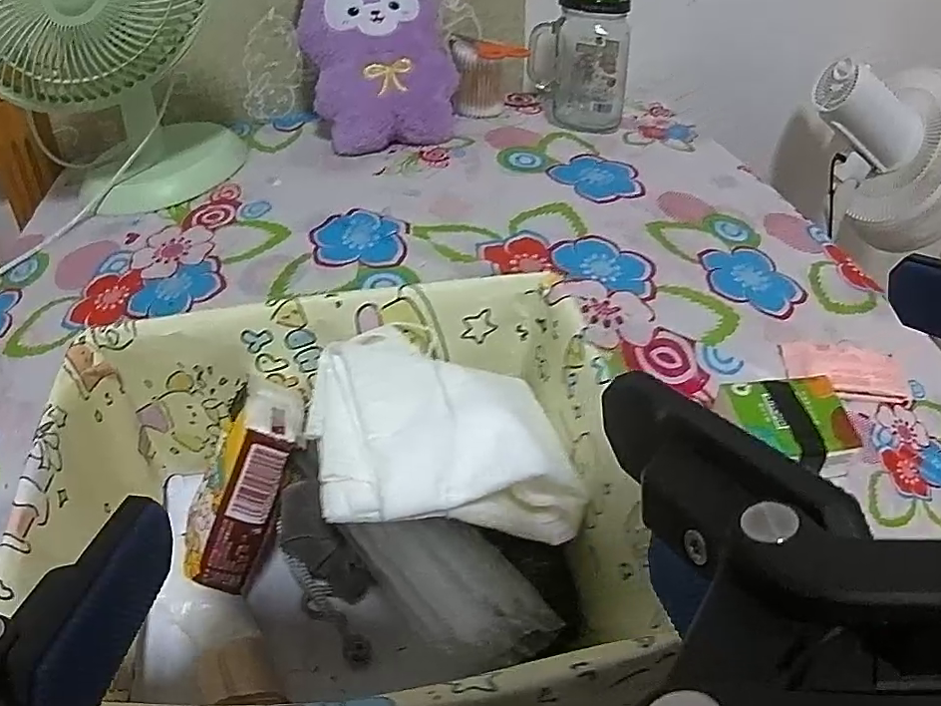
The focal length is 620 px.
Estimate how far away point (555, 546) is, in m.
0.21
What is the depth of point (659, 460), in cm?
8.2
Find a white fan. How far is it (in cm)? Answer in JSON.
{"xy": [898, 155], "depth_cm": 59.9}
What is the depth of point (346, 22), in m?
0.52
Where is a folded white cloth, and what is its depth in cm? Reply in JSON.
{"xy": [440, 444], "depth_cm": 18.2}
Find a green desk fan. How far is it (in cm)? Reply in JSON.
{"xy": [81, 3], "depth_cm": 34.2}
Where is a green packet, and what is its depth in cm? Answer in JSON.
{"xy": [787, 419], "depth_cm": 25.9}
